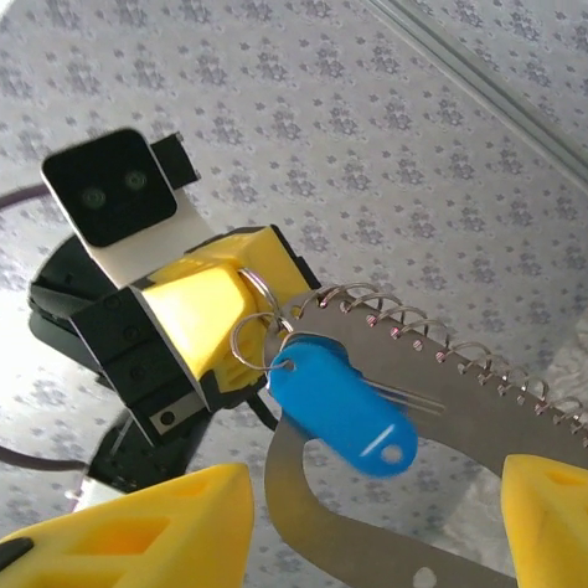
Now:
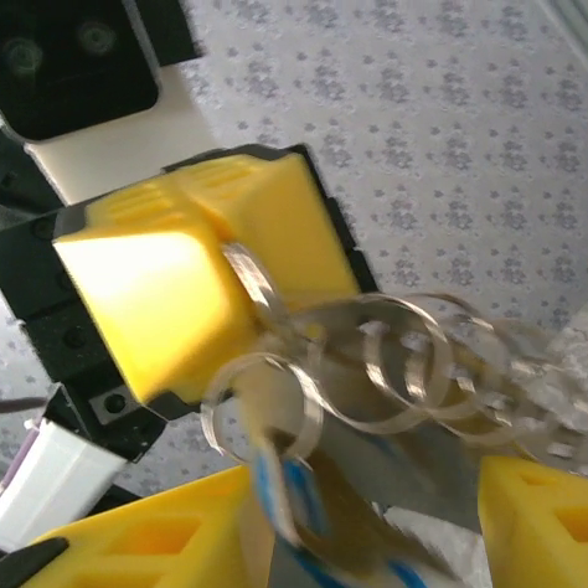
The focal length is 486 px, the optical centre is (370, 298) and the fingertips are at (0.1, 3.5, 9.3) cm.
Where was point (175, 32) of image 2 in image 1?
[182, 168]
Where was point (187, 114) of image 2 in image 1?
[194, 219]
